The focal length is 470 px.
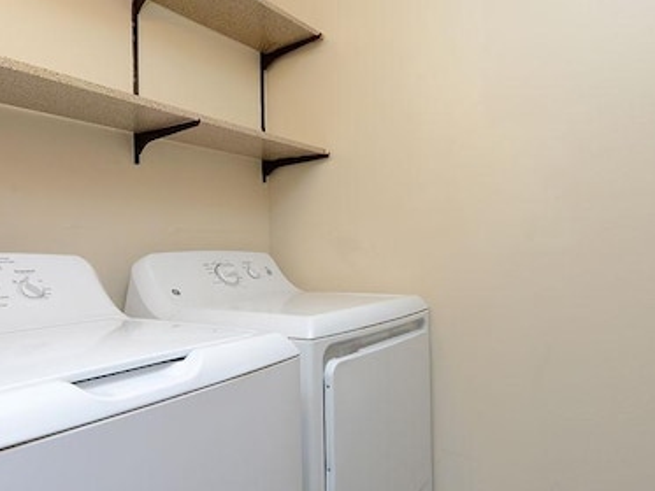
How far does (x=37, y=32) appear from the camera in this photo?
1.29 metres

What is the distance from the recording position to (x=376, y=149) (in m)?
1.67

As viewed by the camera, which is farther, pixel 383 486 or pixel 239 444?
pixel 383 486

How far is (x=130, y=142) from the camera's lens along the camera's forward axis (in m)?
1.51

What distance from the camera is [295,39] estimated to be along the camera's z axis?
6.07ft

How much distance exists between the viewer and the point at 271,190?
199 centimetres

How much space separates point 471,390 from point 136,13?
63.0 inches

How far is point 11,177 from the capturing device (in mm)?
1232

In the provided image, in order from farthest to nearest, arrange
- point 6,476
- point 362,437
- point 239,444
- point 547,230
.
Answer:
point 547,230 → point 362,437 → point 239,444 → point 6,476

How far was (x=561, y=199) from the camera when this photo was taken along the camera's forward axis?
4.35 ft

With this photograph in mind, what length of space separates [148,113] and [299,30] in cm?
76

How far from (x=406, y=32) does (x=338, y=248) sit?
0.79m

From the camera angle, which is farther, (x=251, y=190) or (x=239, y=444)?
(x=251, y=190)

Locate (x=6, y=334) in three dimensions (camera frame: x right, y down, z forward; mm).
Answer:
(-621, 173, 913)

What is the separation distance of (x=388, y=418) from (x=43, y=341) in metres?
0.82

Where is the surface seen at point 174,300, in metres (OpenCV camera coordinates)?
(-0.42, 0.15, 1.29)

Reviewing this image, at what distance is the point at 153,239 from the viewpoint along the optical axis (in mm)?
1559

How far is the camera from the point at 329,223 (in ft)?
5.86

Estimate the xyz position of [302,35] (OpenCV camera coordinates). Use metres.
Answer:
(-0.09, -0.80, 1.81)

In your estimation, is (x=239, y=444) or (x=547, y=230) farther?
(x=547, y=230)

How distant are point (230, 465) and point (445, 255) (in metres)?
1.00

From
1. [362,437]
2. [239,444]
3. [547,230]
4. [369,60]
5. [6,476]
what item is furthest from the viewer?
[369,60]

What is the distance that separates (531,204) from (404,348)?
0.57 metres
